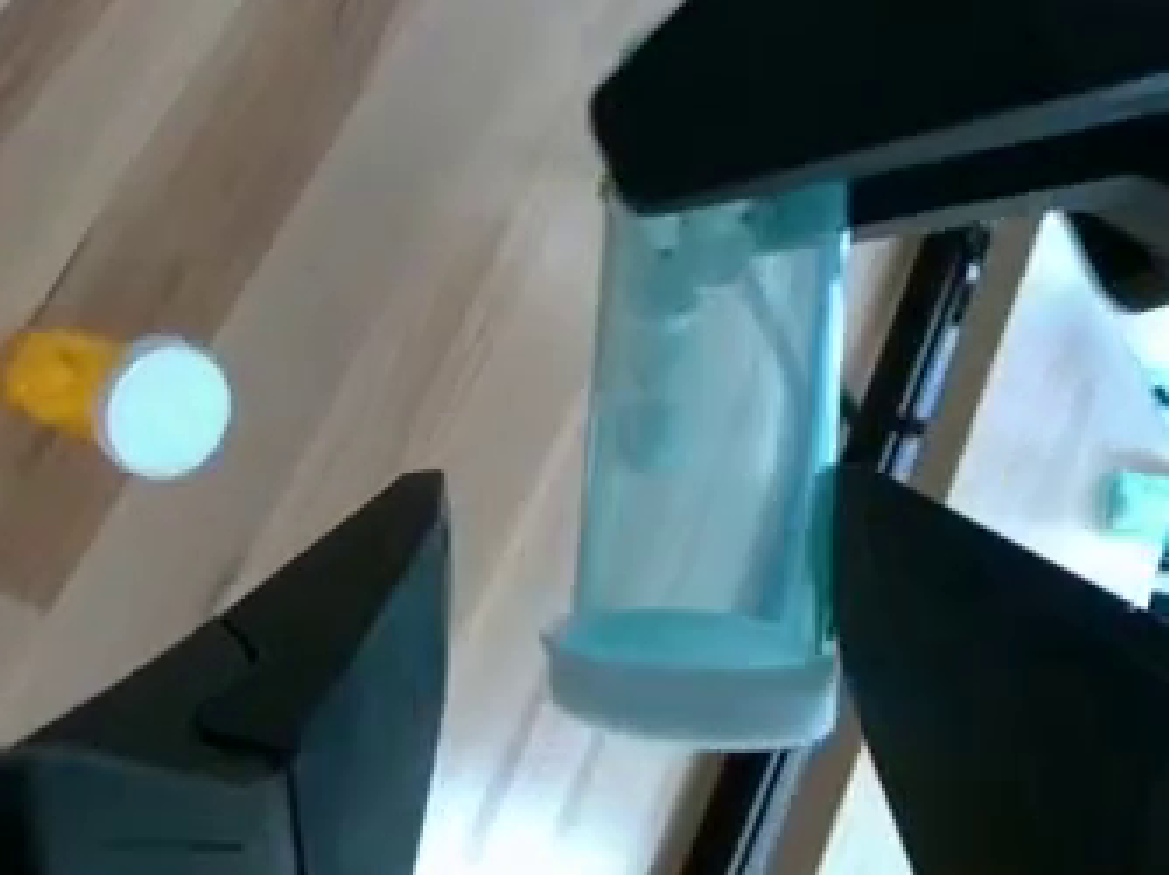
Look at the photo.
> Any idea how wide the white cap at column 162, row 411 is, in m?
0.026 m.
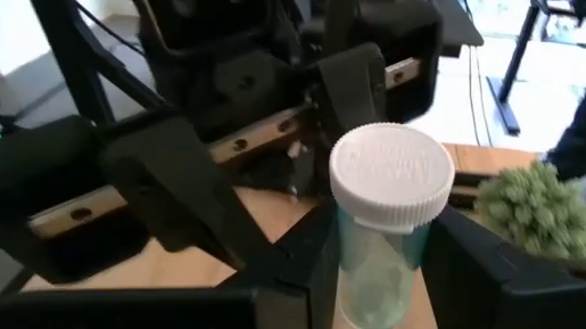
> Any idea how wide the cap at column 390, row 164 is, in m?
0.027 m.
